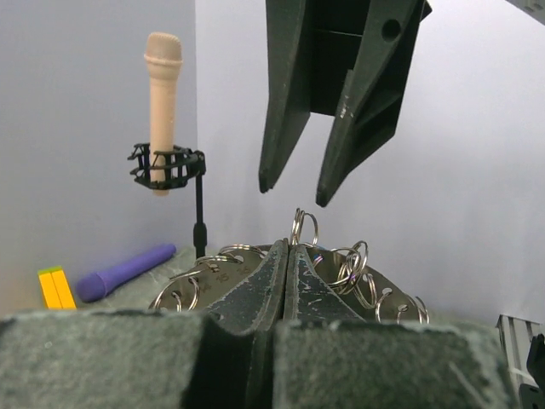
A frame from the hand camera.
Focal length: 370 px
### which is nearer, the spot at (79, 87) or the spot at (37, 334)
the spot at (37, 334)

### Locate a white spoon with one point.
no white spoon visible

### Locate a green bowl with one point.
not in the image

